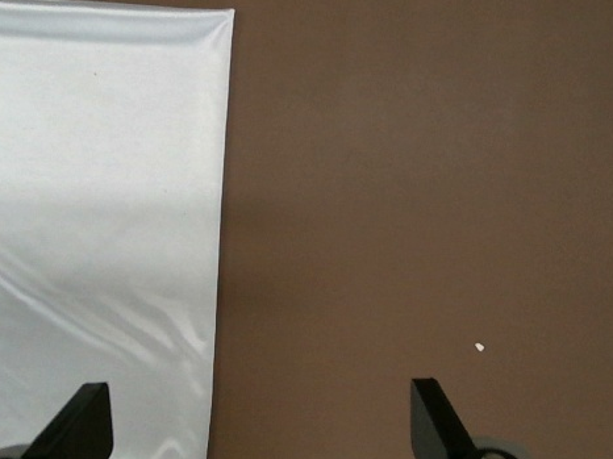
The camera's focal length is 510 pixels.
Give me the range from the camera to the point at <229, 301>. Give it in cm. 57.8 centimetres.
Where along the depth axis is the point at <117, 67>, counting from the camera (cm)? 51.3 centimetres.
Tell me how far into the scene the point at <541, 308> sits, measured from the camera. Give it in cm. 57.9 centimetres.
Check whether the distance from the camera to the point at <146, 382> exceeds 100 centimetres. No.
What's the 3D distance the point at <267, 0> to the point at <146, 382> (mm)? 433 millimetres.
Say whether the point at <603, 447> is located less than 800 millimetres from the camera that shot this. Yes.
